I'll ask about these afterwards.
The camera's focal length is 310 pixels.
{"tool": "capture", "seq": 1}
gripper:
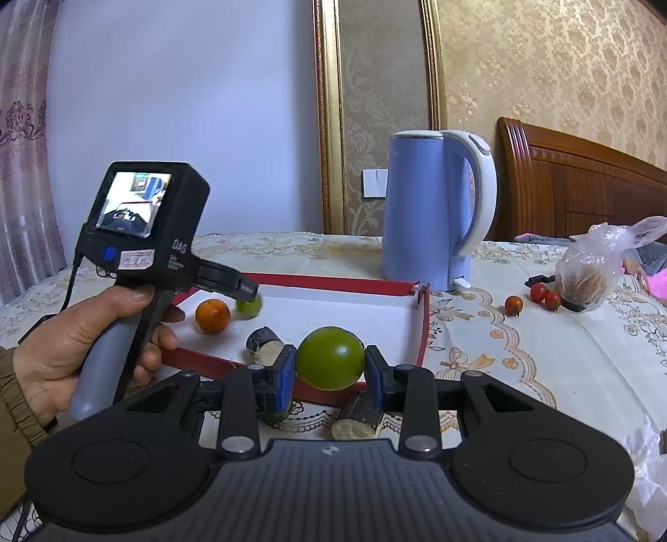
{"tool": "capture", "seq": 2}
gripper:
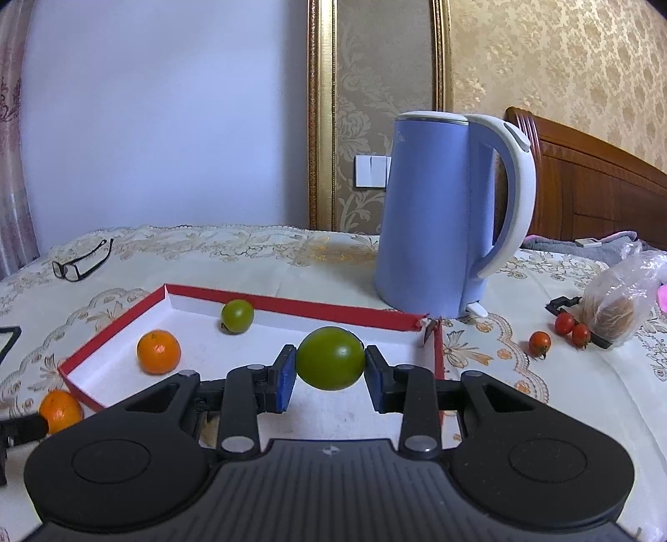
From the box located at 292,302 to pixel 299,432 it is 14.3 cm.
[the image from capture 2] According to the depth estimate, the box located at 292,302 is 32.2 cm from the camera.
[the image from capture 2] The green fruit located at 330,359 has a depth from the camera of 12.9 cm.
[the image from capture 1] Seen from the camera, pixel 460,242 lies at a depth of 40.4 cm.
